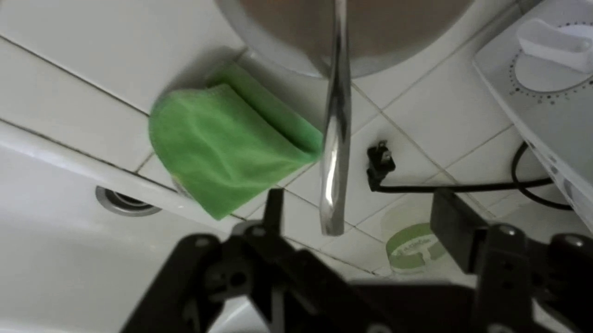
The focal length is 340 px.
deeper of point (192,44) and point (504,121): Point (504,121)
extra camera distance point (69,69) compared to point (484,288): 12.1 centimetres
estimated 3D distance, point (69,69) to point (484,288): 23.9 centimetres
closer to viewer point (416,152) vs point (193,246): Point (193,246)
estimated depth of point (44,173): 49.7 centimetres
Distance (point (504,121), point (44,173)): 59.0 centimetres
